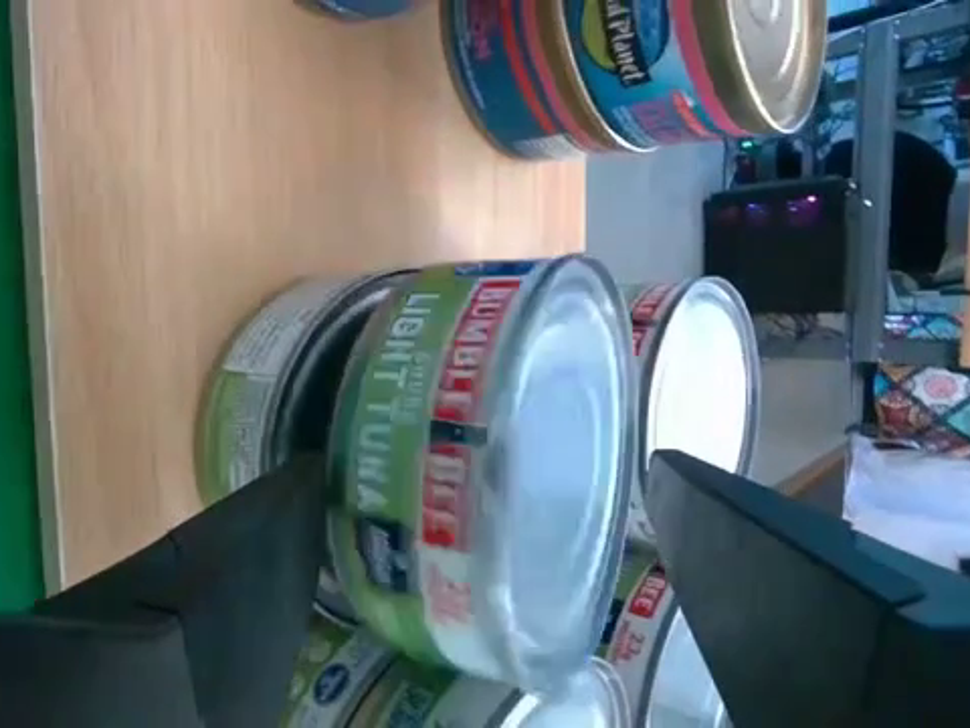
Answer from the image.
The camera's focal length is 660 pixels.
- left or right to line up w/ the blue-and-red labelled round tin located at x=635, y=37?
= right
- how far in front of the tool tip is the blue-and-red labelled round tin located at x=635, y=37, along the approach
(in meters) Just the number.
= 0.089
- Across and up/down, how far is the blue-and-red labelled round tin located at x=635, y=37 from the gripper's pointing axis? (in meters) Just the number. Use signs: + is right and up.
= (0.041, 0.076)
